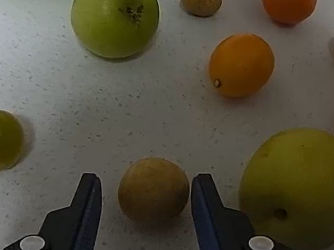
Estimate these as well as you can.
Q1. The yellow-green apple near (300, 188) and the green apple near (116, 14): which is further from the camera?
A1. The green apple, by depth.

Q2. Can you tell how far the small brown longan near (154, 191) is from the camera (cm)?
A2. Estimated at 11.7 cm.

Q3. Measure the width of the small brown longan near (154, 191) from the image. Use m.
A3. That'd be about 0.027 m.

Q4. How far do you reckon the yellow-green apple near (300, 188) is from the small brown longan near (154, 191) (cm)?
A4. 5.2 cm or so.

